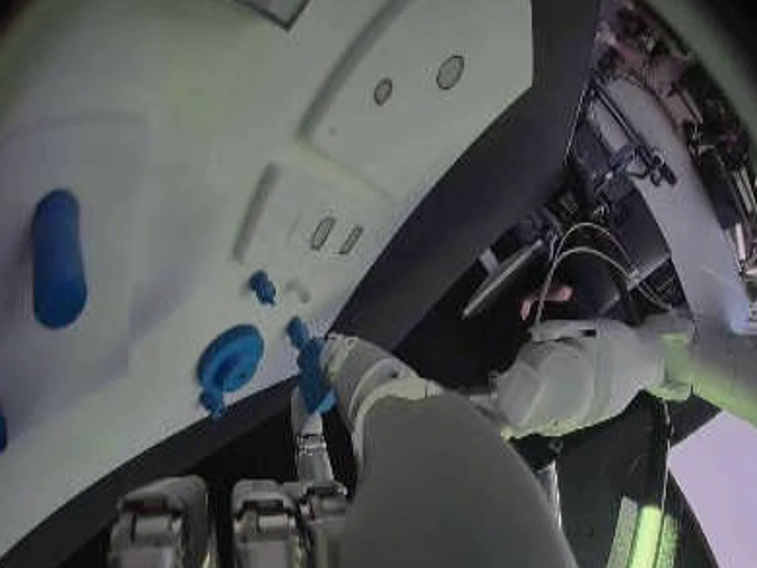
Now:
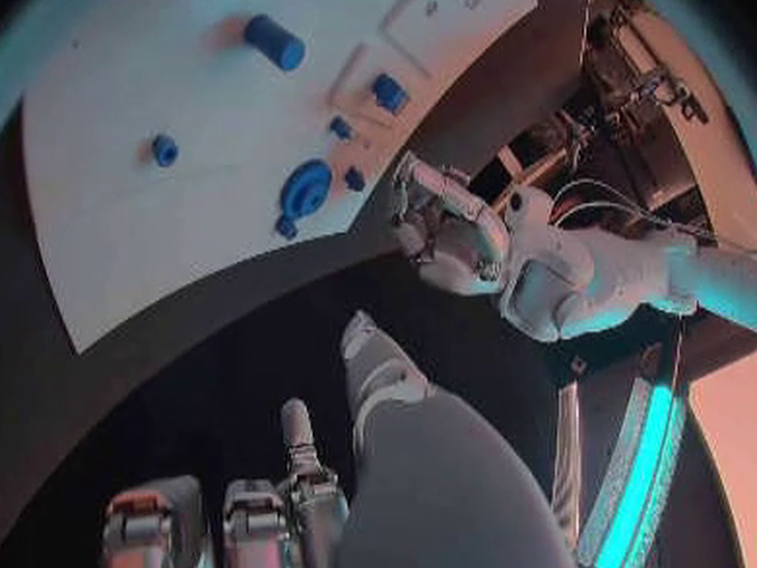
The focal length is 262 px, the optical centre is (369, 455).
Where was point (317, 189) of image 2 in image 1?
[244, 361]
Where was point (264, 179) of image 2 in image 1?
[166, 366]
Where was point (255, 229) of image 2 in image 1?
[172, 411]
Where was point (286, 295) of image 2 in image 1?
[236, 440]
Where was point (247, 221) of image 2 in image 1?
[158, 409]
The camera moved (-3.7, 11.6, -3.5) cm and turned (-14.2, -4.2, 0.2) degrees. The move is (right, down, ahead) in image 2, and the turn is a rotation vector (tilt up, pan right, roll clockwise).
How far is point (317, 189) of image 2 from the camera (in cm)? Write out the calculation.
Match in image 1: (244, 361)
Lens distortion: too large to triangulate
Depth by eye ≈ 21.6 cm
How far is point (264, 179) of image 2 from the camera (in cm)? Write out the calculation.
Match in image 1: (166, 366)
Lens distortion: too large to triangulate
Depth by eye ≈ 17.5 cm
